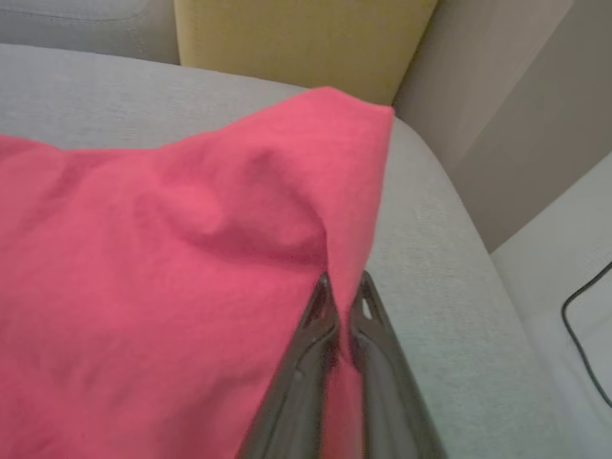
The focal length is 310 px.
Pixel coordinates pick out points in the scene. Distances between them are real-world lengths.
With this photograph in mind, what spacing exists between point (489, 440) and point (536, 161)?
0.369 metres

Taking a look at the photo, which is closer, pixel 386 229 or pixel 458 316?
pixel 458 316

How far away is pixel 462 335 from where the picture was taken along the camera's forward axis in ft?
0.654

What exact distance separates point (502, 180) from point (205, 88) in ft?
1.237

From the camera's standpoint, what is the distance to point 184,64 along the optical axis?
43.3 cm

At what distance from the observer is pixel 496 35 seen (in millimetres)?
316

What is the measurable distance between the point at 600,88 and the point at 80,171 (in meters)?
0.481

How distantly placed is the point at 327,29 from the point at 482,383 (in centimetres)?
39.8

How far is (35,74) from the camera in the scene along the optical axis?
0.898 ft

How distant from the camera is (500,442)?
0.160 meters

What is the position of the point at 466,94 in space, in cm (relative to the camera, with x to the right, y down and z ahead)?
(18.6, -15.6, 35.6)

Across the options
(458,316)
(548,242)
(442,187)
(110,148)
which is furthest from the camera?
(548,242)

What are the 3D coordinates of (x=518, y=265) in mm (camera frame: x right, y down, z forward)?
(368, 61, 502)

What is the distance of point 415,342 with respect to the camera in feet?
0.610

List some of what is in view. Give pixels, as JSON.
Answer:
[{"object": "black cable", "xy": [564, 310]}]

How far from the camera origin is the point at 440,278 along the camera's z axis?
0.229 m

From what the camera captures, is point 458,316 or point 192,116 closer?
point 458,316

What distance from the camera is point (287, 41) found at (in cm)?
39.0
